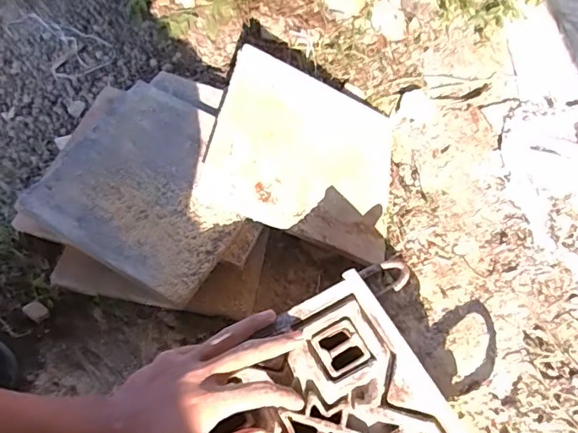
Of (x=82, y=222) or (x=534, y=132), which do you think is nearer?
(x=82, y=222)

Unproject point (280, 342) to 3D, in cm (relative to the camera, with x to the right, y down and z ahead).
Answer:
(-0.8, 11.2, 44.4)

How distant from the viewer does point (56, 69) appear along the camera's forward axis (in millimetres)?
793

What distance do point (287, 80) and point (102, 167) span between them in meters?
0.272

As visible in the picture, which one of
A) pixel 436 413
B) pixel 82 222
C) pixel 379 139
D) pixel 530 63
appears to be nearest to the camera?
pixel 436 413

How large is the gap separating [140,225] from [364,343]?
296 millimetres

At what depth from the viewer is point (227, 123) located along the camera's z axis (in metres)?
0.619

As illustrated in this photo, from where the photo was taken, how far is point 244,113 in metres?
0.633

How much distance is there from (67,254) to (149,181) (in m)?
0.135

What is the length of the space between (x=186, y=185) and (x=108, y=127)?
147 millimetres

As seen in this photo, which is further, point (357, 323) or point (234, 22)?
point (234, 22)

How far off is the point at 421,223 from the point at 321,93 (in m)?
0.230

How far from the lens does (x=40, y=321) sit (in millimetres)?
610

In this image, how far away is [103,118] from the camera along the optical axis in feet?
2.231

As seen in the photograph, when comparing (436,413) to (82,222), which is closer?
(436,413)

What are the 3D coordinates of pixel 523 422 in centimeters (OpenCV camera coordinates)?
(25.5, 22.4, 55.2)

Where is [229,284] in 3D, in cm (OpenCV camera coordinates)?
(-7.2, 8.3, 60.4)

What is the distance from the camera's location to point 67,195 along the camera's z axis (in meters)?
0.606

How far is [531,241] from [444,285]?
0.135 meters

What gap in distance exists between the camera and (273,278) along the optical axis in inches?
25.17

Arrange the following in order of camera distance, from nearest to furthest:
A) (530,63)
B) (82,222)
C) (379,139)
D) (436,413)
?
1. (436,413)
2. (82,222)
3. (379,139)
4. (530,63)

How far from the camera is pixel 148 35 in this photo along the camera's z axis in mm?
831

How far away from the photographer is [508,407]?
0.561 meters
